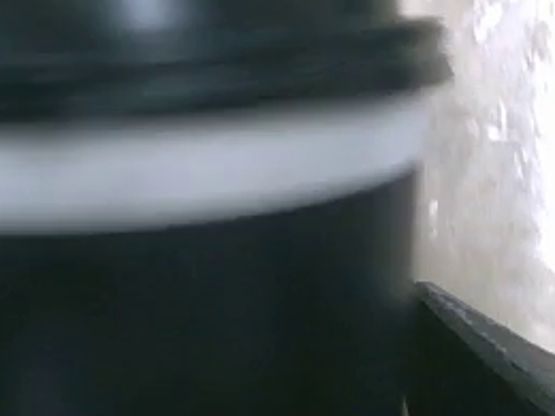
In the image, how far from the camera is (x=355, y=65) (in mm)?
102

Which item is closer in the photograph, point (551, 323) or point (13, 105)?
point (13, 105)

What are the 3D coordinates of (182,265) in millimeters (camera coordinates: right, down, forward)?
(-11, 6, 93)

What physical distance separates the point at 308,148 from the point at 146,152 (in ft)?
0.064

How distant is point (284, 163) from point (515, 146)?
3.28 inches

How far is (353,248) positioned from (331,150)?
15 mm

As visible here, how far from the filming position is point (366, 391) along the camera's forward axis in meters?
0.119

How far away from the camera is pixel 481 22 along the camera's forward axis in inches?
6.52

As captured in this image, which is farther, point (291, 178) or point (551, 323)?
point (551, 323)

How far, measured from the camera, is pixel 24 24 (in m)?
0.088

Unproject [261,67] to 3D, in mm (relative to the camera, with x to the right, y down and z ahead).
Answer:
(-2, -16, 91)

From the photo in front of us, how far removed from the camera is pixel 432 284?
0.153 meters

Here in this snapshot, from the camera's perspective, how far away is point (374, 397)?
0.124 m

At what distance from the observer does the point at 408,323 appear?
0.141 metres

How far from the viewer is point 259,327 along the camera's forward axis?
0.099 metres

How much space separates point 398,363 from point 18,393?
62 mm

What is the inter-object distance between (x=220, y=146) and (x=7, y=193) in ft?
0.081

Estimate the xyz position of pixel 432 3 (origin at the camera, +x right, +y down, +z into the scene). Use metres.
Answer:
(0.030, -0.041, 0.167)

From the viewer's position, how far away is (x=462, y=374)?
0.119 m
